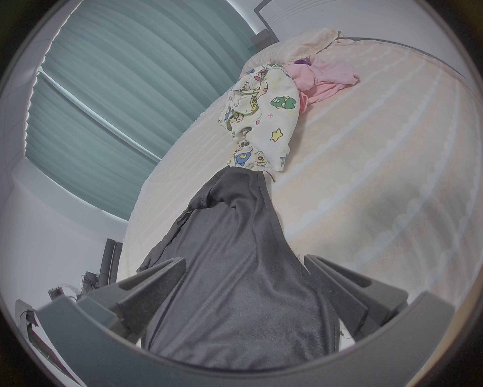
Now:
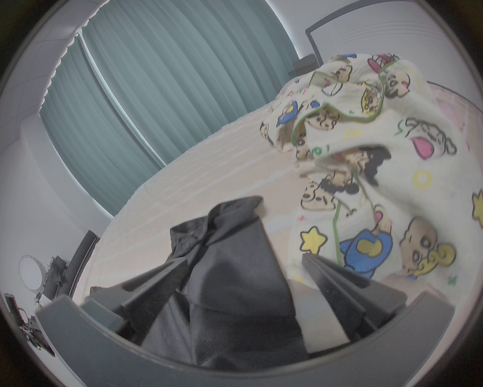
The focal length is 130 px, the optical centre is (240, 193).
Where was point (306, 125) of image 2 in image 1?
[230, 122]
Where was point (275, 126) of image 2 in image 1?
[224, 120]
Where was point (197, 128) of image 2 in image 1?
[179, 119]
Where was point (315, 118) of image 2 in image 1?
[233, 118]
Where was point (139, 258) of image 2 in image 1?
[172, 209]
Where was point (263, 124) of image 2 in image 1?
[219, 119]
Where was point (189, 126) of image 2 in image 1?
[171, 120]
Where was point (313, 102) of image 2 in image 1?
[232, 109]
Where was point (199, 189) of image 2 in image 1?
[195, 164]
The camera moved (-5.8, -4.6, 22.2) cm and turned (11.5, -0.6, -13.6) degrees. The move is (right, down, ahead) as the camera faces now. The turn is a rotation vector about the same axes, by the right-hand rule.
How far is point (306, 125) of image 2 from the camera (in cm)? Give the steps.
Match in image 1: (230, 122)
Lens distortion: too large to triangulate
Depth by eye ≈ 12.4 cm
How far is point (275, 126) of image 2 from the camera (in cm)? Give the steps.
Match in image 1: (224, 120)
Lens distortion: too large to triangulate
Depth by eye ≈ 19.5 cm
